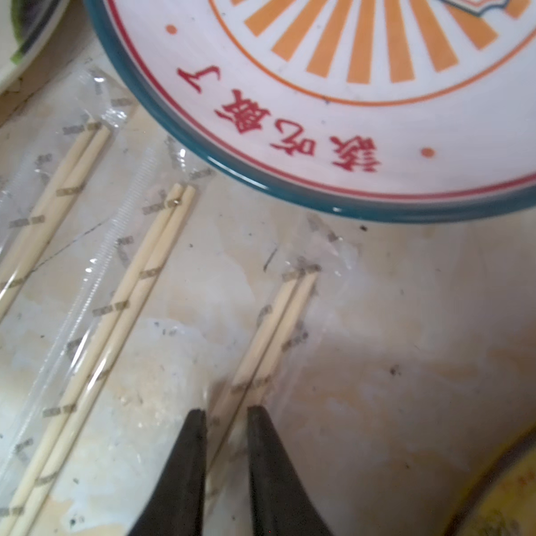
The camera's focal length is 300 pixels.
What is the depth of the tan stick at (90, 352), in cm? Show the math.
True span ≈ 12.8 cm
Endpoints: (10, 511), (177, 184)
Span in pixels = √((177 - 10)² + (511 - 184)²) = 367 px
Distance = focal length × true span / span in pixels = 300 × 12.8 / 367 = 10.5 cm
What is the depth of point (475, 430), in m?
0.095
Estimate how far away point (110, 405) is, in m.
0.109
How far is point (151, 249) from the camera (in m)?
0.112
